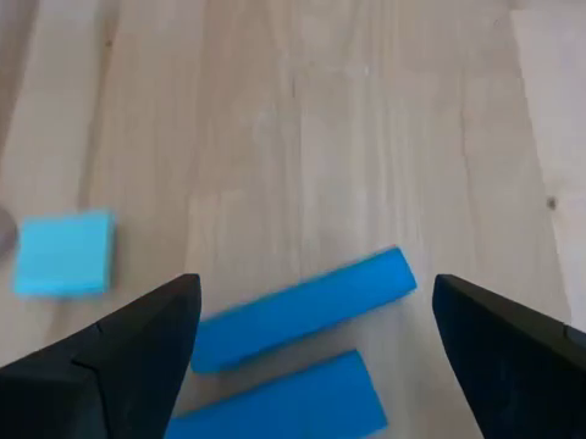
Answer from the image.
Q: tool tip to the blue bar near (318, 404), distance please
[centimeters]
A: ~4.2 centimeters.
Q: how far till the fingertips are even with the light blue block near (65, 243)
[centimeters]
A: ~3.9 centimeters.
Q: gripper axis vs the light blue block near (65, 243): inside 5 centimeters? (Y/N)
A: N.
